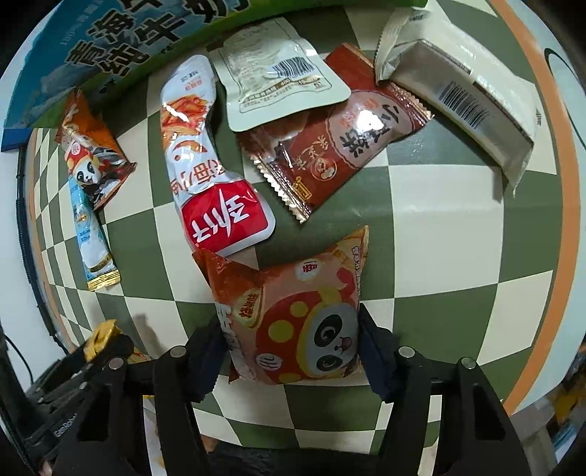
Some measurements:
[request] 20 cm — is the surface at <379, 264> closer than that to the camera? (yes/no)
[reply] yes
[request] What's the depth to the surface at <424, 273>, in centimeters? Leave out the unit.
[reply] 11.8
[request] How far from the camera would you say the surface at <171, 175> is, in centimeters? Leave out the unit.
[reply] 12.0
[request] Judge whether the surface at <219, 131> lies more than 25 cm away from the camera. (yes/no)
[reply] no
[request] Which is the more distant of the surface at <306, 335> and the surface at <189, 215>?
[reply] surface at <189, 215>
